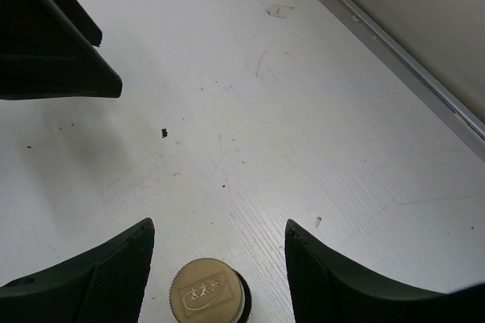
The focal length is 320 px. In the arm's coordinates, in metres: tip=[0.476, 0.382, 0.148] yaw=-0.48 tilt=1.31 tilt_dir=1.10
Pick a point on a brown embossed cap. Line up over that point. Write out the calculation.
Brown embossed cap: pixel (209, 303)
Going straight down, the gripper lands at: (230, 273)
Offset right in the image: about 0.000 m
Offset up in the image: about -0.036 m
Image right, in the arm's axes = (cos(yaw), sin(yaw)) = (cos(-0.48), sin(-0.48)) = (0.887, -0.462)
Image up, in the arm's axes = (-sin(yaw), cos(yaw)) = (0.462, 0.887)
Move = offset right * image right + offset up * image up = 0.000 * (0.887, -0.462) + (-0.036) * (0.462, 0.887) = (-0.017, -0.032) m
Target = tip + move = (0.476, 0.382) + (-0.017, -0.032) = (0.459, 0.350) m
Distance to move = sqrt((-0.017)^2 + (-0.032)^2) = 0.036 m
Lined up before the move (within 0.02 m)? 0.036 >= 0.02, so no
